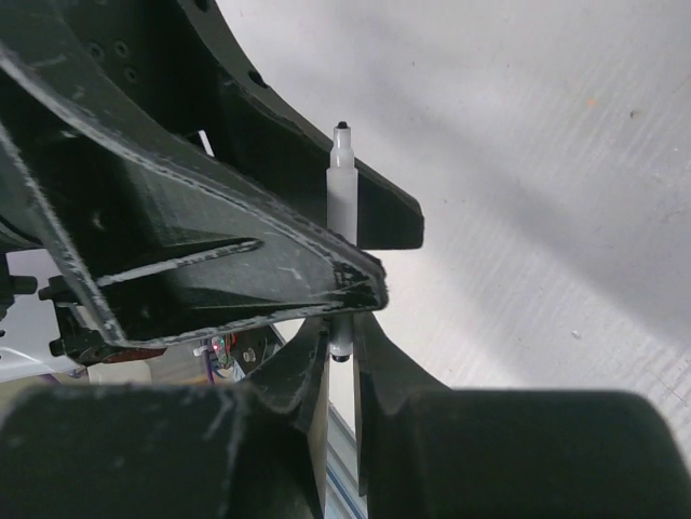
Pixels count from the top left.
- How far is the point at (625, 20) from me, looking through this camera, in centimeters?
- 15.1cm
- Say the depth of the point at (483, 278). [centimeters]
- 21.0cm
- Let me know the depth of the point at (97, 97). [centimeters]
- 9.8cm
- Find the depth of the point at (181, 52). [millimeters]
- 143mm
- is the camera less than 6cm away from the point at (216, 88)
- no
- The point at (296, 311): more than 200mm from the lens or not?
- no
